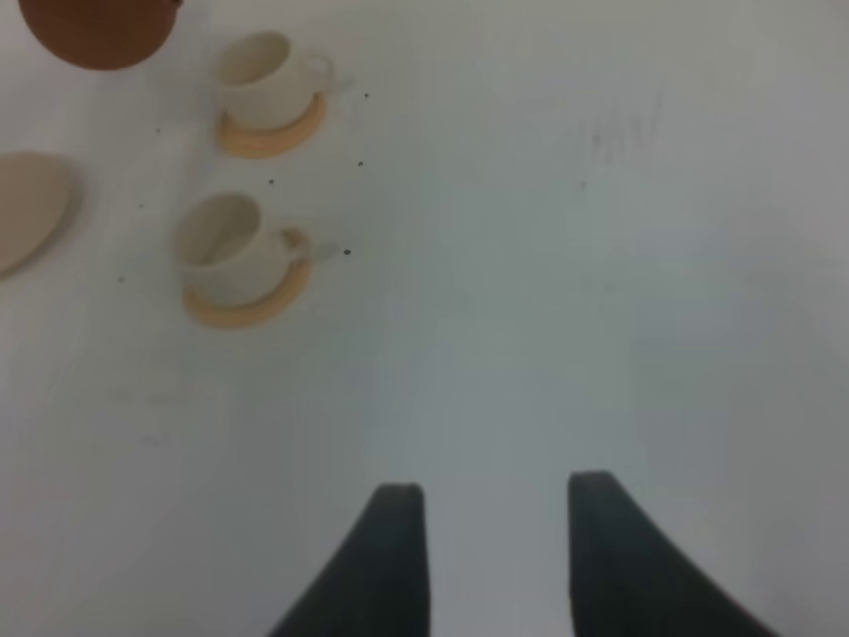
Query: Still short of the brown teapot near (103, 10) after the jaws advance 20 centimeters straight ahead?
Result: yes
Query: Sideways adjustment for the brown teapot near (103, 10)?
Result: Probably 18.9 centimeters to the left.
